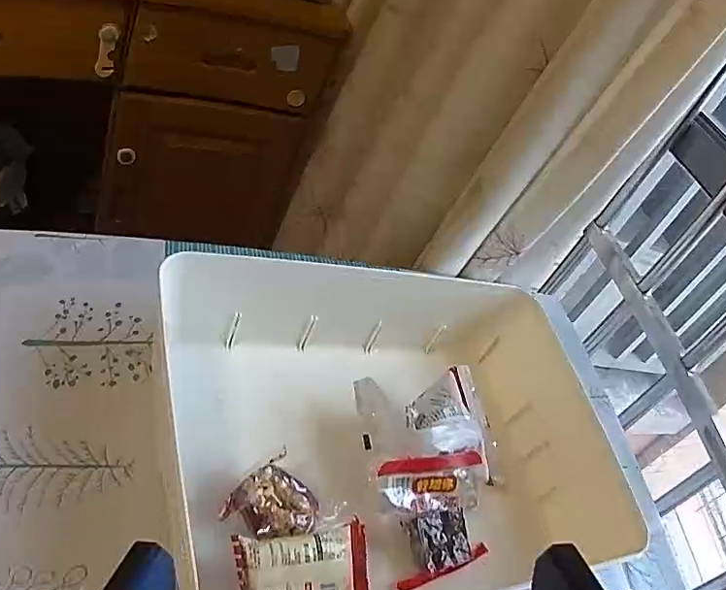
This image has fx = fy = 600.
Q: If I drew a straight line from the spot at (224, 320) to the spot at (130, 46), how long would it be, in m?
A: 0.630 m
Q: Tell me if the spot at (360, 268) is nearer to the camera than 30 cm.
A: Nope
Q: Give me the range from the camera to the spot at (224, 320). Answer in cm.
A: 44.9 cm
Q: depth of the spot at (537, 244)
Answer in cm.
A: 62.6 cm
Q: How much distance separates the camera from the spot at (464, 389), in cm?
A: 46.9 cm
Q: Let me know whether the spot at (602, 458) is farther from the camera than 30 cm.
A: Yep
